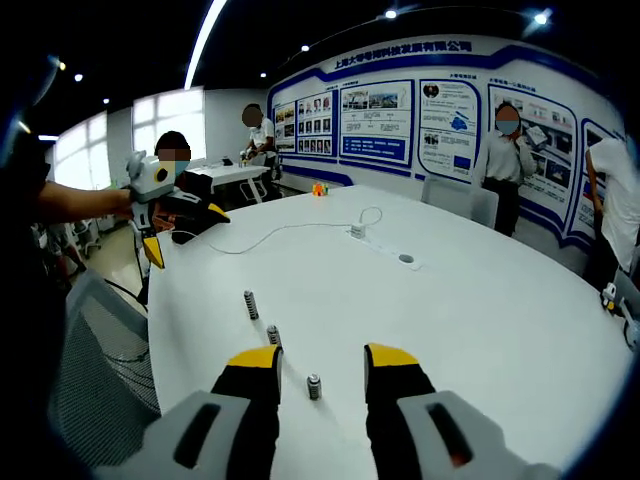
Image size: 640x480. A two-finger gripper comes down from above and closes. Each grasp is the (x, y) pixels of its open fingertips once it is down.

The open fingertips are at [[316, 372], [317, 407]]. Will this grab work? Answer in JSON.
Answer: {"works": true}

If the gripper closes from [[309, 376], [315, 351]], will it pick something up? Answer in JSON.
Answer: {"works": false, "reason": "misses"}

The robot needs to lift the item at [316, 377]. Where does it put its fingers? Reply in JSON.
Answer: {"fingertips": [[289, 388], [339, 387]]}

